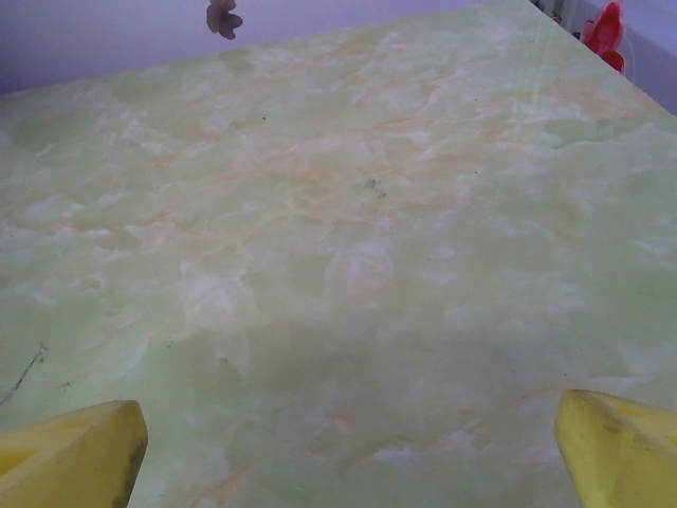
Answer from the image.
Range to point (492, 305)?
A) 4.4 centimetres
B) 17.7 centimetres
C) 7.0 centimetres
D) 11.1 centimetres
B) 17.7 centimetres
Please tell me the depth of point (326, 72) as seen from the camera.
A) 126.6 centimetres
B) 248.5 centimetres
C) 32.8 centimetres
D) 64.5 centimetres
C) 32.8 centimetres
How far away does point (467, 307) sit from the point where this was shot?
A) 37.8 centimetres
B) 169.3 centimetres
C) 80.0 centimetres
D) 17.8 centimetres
D) 17.8 centimetres
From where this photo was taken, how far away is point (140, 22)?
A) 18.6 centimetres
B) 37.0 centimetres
B) 37.0 centimetres
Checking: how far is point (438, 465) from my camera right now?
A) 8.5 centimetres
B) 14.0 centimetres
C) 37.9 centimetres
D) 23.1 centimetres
B) 14.0 centimetres
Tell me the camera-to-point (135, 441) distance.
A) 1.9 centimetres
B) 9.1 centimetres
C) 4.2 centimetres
B) 9.1 centimetres
